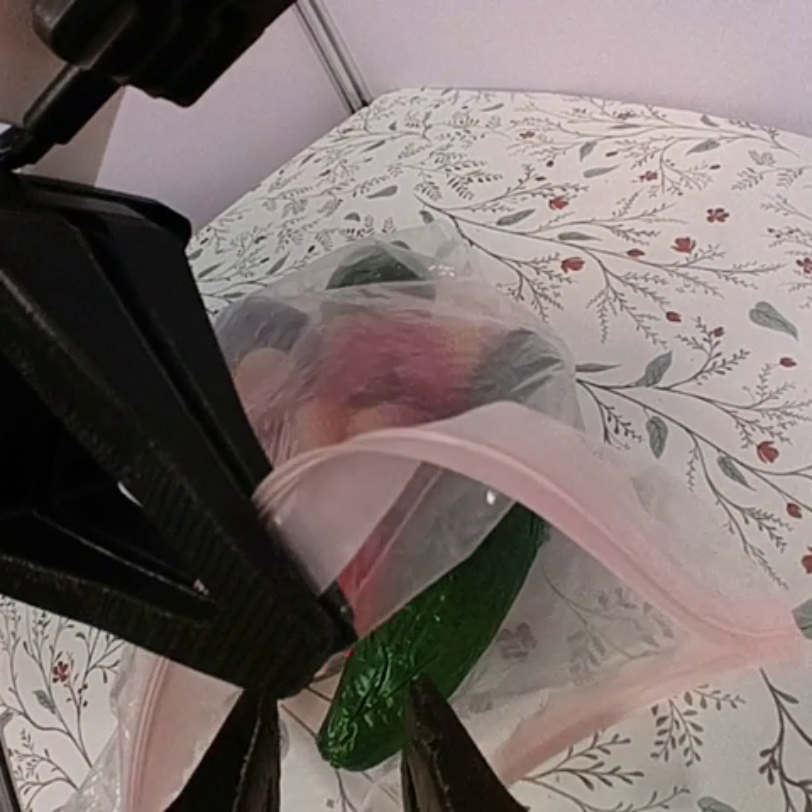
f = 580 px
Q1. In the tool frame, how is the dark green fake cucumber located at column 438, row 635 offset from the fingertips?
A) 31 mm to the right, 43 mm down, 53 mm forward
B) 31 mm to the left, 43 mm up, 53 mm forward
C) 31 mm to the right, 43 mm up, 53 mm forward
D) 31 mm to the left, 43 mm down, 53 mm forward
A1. A

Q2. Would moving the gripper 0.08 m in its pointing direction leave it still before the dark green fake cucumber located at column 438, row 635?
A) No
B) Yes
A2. A

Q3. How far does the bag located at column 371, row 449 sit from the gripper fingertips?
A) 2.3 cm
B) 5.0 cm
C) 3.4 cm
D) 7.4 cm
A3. B

